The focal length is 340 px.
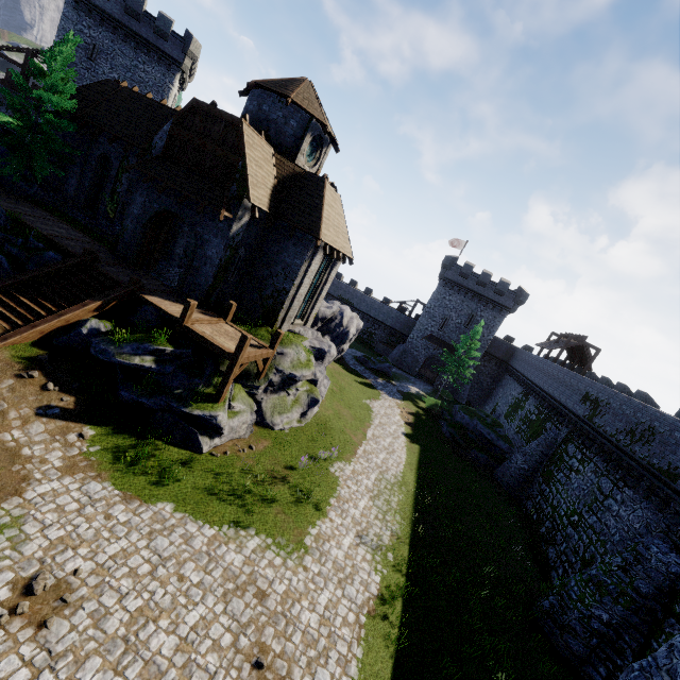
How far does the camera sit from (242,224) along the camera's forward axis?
56.0ft

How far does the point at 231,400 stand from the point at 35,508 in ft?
24.2

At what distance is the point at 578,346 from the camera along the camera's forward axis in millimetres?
35906

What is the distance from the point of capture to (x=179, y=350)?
551 inches

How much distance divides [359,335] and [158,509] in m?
45.7

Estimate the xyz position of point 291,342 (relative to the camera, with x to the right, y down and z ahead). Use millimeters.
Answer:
(-2706, 149, 19031)

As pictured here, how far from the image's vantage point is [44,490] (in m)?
9.56

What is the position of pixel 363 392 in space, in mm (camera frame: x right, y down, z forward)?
(2180, 4795, 31000)

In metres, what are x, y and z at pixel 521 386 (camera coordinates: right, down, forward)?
(20.40, 5.20, 38.28)

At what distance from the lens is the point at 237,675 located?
7.82 m

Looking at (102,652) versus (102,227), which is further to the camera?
(102,227)

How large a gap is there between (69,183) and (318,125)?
1721cm

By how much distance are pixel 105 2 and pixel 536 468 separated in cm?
5529

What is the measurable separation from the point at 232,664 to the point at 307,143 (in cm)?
2275

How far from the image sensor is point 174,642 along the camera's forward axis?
7.83 m

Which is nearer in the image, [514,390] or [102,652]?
[102,652]

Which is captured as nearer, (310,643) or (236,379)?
(310,643)

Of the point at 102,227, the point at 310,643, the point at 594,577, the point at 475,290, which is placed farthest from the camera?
the point at 475,290

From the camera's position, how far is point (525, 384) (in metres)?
37.4

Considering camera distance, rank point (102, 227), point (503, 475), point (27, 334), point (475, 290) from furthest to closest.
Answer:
point (475, 290), point (503, 475), point (102, 227), point (27, 334)

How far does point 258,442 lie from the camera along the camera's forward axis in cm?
1631

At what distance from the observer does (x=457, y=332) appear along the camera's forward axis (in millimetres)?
47438

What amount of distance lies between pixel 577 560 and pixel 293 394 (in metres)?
16.8
